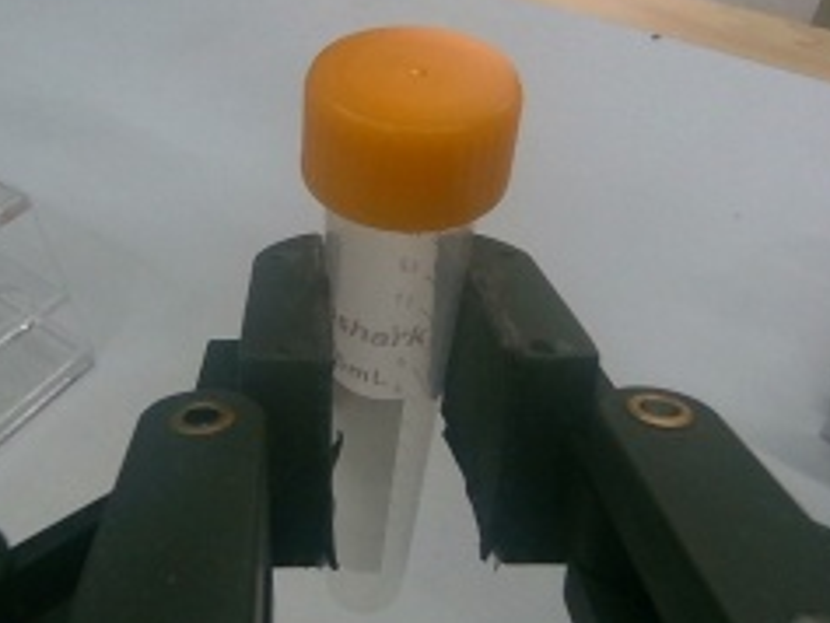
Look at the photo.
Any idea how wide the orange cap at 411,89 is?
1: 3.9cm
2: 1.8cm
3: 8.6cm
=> 2
